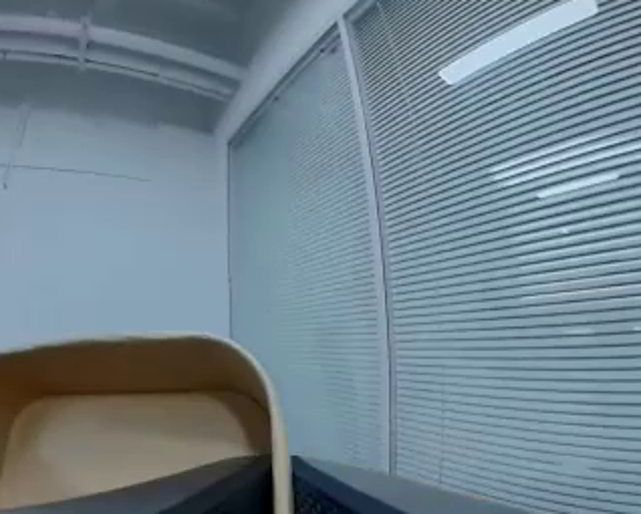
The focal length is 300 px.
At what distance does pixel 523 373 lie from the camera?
51.1 centimetres

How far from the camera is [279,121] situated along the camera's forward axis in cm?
134.1

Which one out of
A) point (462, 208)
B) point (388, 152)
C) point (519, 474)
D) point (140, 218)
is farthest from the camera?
point (140, 218)

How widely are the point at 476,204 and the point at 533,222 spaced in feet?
0.425

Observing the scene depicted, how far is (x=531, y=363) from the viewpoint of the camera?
0.503 meters

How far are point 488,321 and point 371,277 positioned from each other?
34.4 centimetres

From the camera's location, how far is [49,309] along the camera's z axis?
1076mm

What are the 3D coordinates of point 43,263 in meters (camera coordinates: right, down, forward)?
(-1.293, -0.014, 1.109)

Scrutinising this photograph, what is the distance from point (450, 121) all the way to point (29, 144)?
189.8 centimetres

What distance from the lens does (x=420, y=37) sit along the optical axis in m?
0.778

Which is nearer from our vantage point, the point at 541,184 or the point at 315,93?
the point at 541,184

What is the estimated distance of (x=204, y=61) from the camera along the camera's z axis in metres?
1.411

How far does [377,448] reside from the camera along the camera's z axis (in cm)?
74.2

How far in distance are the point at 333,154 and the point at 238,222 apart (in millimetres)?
704

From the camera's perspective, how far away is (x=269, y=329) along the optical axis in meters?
1.231

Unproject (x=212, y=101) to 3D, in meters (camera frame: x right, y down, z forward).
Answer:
(-0.677, -1.030, 1.843)

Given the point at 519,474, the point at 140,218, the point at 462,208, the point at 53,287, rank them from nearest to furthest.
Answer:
the point at 519,474 → the point at 462,208 → the point at 53,287 → the point at 140,218

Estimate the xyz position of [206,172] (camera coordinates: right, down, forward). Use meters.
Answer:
(-0.652, -0.506, 1.695)

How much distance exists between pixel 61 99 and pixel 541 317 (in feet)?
7.444

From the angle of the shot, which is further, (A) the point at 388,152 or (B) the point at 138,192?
(B) the point at 138,192

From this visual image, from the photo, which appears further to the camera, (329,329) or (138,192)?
(138,192)

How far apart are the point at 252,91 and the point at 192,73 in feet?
1.126

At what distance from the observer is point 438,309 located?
680mm
